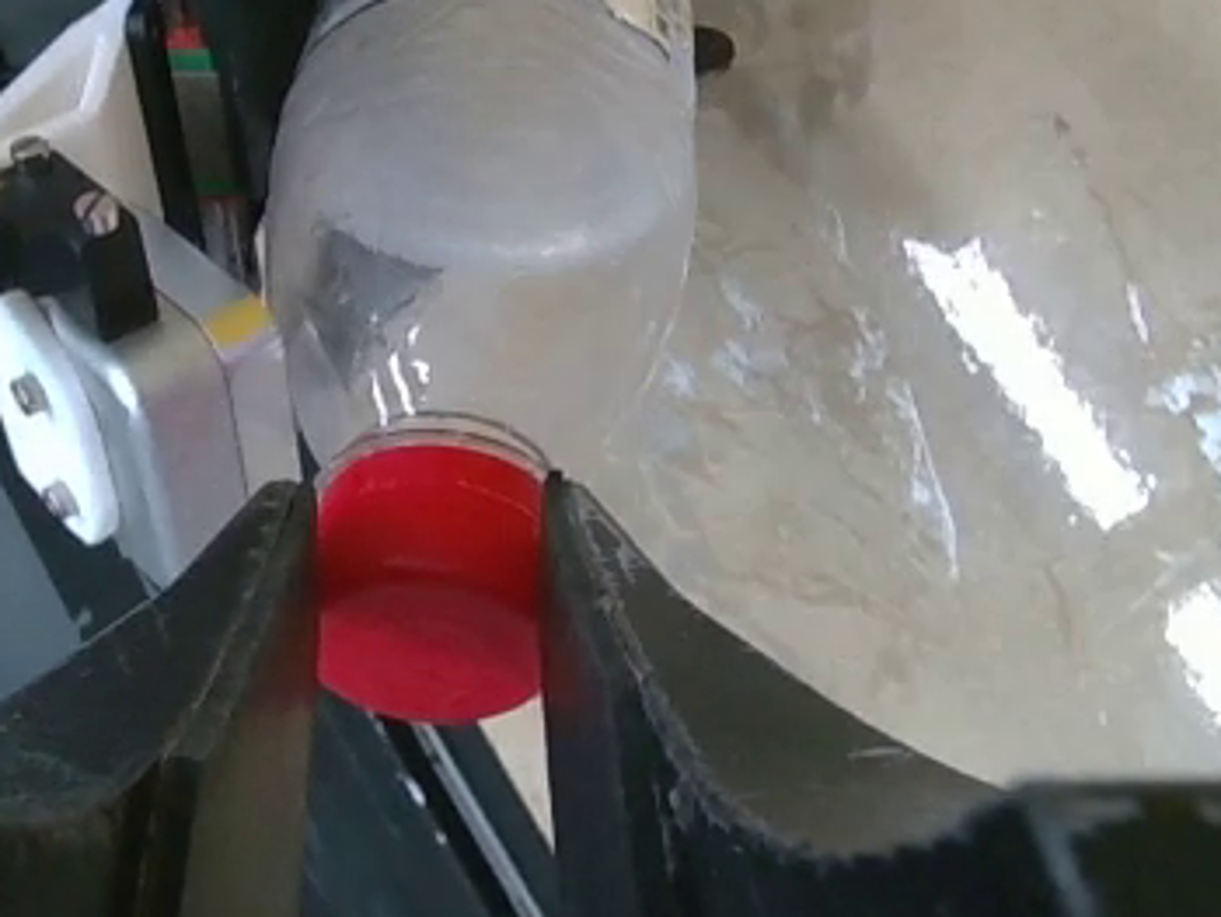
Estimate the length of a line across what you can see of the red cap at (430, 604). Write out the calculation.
Actual size ≈ 3.1 cm
Edges: (430, 444), (430, 720)
Size in the image = 720 - 444 = 276 px
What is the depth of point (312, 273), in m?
0.19
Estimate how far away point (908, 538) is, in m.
0.34
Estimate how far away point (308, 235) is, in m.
0.19
